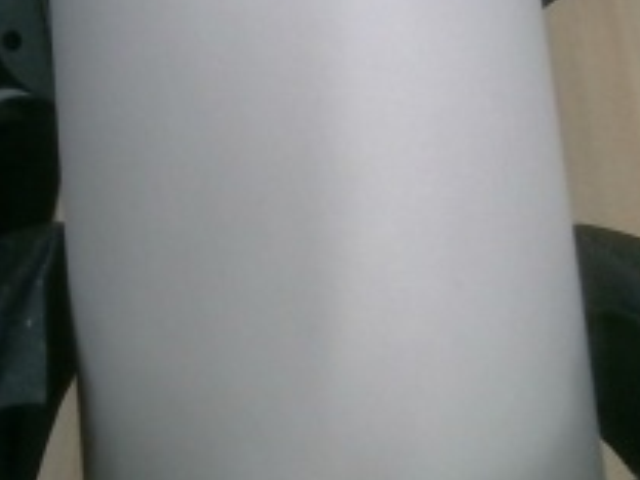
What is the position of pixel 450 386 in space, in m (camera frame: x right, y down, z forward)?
(0.012, 0.014, 0.065)

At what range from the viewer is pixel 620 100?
0.239 meters

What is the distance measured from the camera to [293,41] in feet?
0.215

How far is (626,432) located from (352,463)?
1.59 inches

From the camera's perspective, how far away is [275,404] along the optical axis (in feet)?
0.207

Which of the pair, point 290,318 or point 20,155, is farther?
point 20,155

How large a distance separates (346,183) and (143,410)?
3.1 centimetres

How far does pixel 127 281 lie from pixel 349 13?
1.39 inches

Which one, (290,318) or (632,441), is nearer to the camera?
(290,318)

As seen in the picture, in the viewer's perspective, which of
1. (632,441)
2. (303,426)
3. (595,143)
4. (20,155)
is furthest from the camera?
(20,155)

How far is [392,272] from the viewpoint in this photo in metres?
0.065

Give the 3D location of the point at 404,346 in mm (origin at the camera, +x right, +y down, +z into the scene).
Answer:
(8, 10, 64)

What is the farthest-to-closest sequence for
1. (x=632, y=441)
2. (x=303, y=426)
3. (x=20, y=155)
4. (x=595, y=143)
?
(x=20, y=155) → (x=595, y=143) → (x=632, y=441) → (x=303, y=426)

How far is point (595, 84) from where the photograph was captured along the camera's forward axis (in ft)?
0.787

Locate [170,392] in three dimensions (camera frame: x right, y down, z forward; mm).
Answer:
(-15, 15, 66)

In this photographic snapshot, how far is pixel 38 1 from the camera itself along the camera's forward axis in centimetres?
10.3

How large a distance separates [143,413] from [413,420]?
0.027 m

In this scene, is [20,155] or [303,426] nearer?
[303,426]

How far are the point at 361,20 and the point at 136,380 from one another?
0.043 m

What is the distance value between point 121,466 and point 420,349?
0.110 ft

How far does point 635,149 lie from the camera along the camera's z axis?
0.233 meters

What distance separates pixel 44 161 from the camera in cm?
31.3

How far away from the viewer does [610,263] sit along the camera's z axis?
89 millimetres
